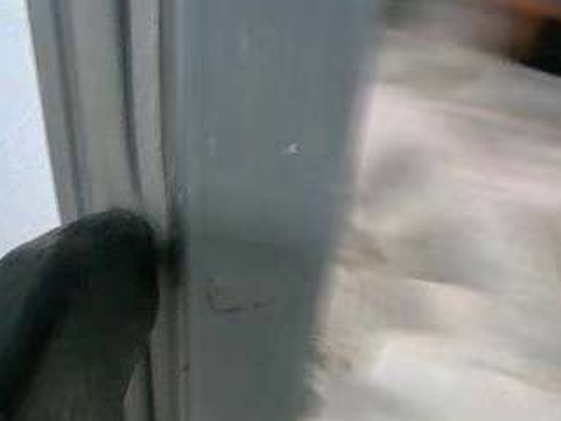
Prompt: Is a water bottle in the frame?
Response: no

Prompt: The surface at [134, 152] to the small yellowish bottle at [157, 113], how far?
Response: I can't spot any small yellowish bottle.

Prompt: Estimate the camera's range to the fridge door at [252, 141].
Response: The z-distance from the camera to the fridge door at [252, 141] is 8.8 cm.

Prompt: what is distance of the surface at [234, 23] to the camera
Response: The distance between the lens and the surface at [234, 23] is 7.9 cm.

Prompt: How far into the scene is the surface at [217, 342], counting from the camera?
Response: The distance between the lens and the surface at [217, 342] is 10.6 cm.

